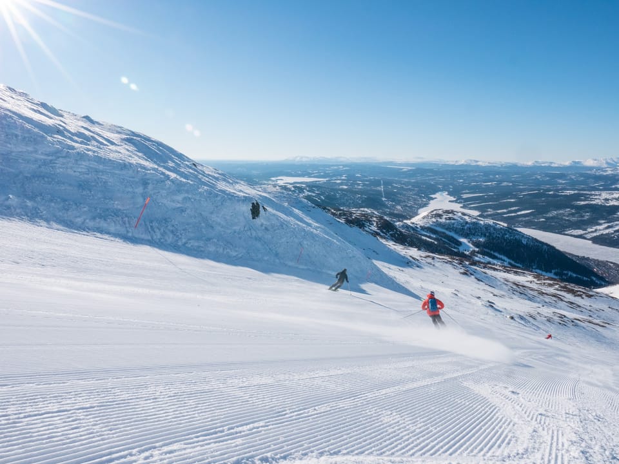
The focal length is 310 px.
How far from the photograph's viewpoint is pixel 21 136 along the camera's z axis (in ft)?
74.0

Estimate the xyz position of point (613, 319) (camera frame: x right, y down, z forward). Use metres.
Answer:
(36.42, 10.54, 37.53)

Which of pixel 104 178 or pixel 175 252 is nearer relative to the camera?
pixel 175 252

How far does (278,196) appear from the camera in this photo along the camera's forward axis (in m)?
43.9

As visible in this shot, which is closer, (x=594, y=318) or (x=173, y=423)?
(x=173, y=423)

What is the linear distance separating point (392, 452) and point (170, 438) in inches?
105

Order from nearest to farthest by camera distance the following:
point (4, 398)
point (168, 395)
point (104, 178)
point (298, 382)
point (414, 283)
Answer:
point (4, 398) < point (168, 395) < point (298, 382) < point (104, 178) < point (414, 283)

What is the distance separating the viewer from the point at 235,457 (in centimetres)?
327

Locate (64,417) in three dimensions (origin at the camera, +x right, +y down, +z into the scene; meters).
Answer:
(-2.62, 1.99, 3.35)

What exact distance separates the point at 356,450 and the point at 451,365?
5990mm

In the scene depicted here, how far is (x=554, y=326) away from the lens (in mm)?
26750

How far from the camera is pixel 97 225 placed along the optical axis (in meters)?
19.5

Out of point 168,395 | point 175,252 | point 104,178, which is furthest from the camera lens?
point 104,178

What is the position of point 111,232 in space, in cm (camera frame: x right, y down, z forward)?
(-1227, 6, 1939)

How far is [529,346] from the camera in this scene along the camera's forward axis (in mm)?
15594

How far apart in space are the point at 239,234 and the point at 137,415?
2132 cm

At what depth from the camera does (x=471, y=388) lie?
23.1 ft

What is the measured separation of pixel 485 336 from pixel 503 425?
39.0ft

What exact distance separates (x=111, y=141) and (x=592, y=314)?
56.7 metres

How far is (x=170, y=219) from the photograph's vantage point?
75.3 feet

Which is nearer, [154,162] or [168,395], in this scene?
[168,395]

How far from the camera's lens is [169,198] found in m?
24.6

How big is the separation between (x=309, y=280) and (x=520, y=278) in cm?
4770
